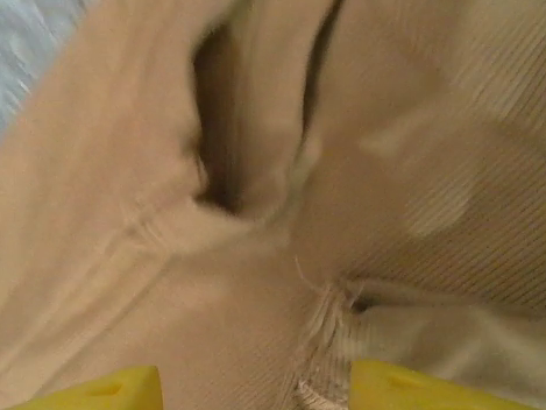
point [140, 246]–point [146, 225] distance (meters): 0.008
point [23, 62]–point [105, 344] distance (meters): 0.112
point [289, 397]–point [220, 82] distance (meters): 0.092
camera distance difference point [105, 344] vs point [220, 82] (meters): 0.021
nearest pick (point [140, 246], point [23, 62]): point [140, 246]
